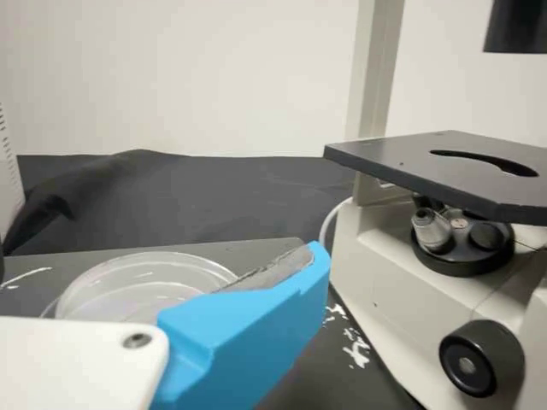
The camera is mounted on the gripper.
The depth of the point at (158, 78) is 93 centimetres.
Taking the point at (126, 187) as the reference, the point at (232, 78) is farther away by 20 centimetres.
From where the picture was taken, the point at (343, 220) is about 37 centimetres away.
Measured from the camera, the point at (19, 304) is 20 centimetres away.
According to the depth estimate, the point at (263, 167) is 90 centimetres from the camera.
